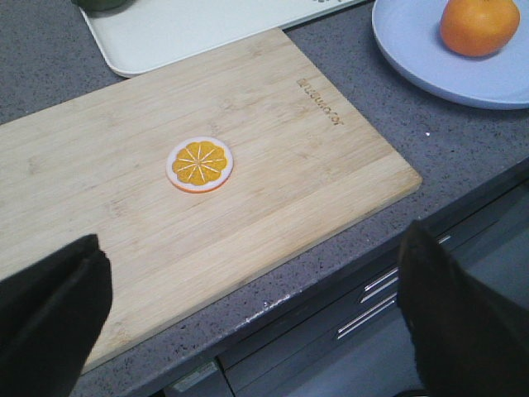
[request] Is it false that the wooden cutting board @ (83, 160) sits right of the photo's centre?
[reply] yes
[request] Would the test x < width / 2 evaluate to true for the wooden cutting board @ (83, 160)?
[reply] yes
